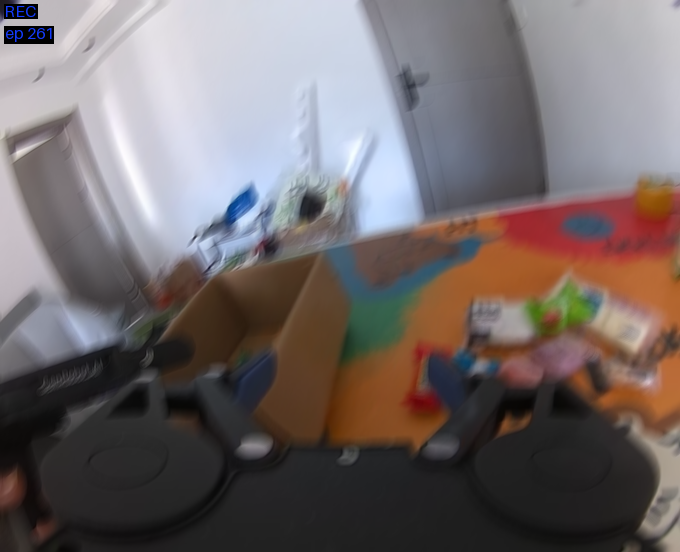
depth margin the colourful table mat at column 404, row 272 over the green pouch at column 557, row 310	20.3 cm.
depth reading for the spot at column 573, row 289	24.9 cm.
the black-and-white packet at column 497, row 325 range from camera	26.0 cm.
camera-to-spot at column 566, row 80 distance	98.6 cm.
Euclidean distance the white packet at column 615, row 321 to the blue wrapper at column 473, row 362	14.4 cm.
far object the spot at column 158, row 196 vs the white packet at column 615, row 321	The spot at column 158, row 196.
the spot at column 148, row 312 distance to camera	249.9 cm.
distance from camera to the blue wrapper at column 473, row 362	23.9 cm.
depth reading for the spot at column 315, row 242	181.5 cm.
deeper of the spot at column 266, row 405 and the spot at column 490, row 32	The spot at column 490, row 32.
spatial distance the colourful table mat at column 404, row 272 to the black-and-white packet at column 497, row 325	19.8 cm.
